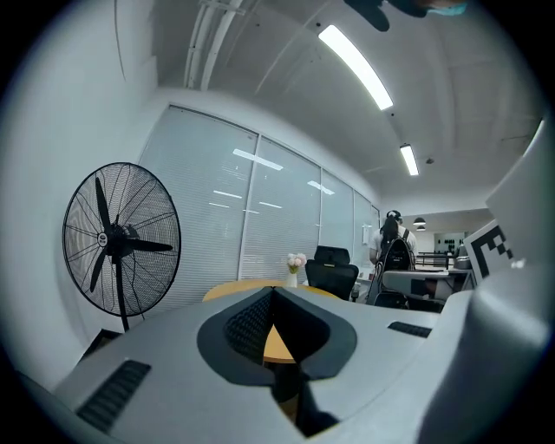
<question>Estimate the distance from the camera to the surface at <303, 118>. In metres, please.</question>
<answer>approx. 1.88m</answer>
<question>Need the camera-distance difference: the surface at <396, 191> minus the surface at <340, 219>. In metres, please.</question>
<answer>approx. 1.06m</answer>
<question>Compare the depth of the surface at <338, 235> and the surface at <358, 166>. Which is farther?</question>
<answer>the surface at <358, 166></answer>
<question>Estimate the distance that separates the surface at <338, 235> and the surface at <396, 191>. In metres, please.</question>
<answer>approx. 3.21m</answer>
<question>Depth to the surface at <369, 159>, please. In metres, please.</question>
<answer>approx. 2.85m</answer>
